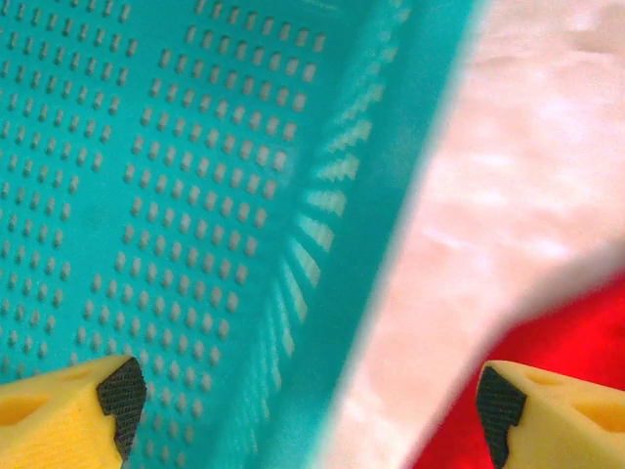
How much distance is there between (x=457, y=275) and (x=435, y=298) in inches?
0.63

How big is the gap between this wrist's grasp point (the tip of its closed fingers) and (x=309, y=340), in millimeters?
9

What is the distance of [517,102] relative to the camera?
185 mm

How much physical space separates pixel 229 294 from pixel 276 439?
0.105 metres

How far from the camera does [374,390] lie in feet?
0.647

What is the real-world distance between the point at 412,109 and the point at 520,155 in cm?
12.9

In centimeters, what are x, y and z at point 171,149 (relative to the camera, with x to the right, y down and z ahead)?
(-6.8, -4.5, 19.5)

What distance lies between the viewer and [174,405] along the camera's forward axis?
0.659 feet

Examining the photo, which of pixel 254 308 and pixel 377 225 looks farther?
pixel 254 308

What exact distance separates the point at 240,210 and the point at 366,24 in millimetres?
108

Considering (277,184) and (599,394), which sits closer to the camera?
(599,394)

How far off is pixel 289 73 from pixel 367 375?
6.18 inches

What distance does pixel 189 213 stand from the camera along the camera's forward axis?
19.5 centimetres

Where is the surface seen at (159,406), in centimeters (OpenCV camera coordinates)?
(-7.7, 8.9, 20.1)

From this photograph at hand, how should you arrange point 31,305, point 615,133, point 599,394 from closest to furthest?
point 599,394 → point 615,133 → point 31,305

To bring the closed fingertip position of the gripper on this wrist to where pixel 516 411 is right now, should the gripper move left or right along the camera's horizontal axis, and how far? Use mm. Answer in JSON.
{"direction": "right", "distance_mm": 43}

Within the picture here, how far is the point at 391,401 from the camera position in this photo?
7.75 inches

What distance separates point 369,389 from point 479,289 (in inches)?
2.95

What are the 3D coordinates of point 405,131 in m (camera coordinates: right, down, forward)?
(0.023, -0.024, 0.087)

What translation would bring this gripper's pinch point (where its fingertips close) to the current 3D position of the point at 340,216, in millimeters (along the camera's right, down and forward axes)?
(7, -39, -1)

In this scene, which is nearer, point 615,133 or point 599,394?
point 599,394

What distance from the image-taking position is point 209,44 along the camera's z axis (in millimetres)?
192

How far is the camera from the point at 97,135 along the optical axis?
19.7cm

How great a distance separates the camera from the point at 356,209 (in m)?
0.091

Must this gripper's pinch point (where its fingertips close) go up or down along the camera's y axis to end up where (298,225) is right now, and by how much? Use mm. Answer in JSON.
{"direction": "up", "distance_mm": 40}

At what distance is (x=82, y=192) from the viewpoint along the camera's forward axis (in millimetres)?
200

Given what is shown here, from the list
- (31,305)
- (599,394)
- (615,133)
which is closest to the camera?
(599,394)
